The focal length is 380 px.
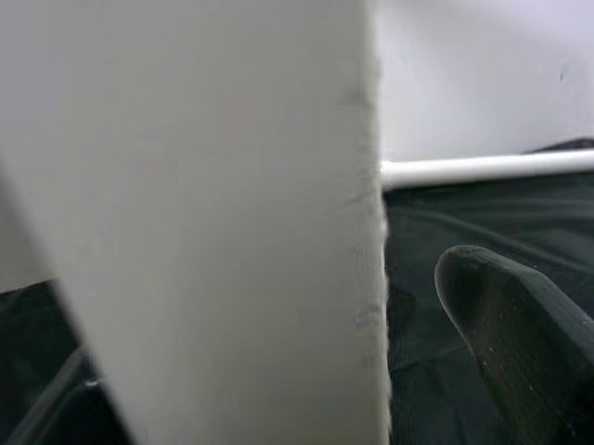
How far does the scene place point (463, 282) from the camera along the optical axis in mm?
88

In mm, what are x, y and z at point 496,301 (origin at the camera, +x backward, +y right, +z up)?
(-76, 39, -16)

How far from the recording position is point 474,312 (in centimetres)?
8.5

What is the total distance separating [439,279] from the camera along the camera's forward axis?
3.99 inches

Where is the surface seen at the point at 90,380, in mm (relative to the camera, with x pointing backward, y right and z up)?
(-60, -33, -25)

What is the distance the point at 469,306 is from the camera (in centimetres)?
8.7

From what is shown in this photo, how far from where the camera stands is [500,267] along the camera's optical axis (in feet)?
0.24

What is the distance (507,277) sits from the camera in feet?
0.23

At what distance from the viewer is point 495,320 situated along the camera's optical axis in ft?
0.25

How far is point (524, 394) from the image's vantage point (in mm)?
68

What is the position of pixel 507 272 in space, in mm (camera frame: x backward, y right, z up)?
(-72, 39, -10)

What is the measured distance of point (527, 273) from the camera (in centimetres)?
7.0

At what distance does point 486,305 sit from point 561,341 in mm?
19
